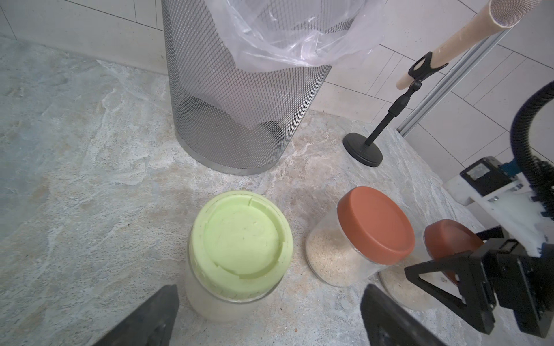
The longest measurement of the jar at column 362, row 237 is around 12.8 centimetres.
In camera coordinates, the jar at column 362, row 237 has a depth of 19.5 centimetres.
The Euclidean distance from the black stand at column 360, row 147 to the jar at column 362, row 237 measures 36.6 centimetres.
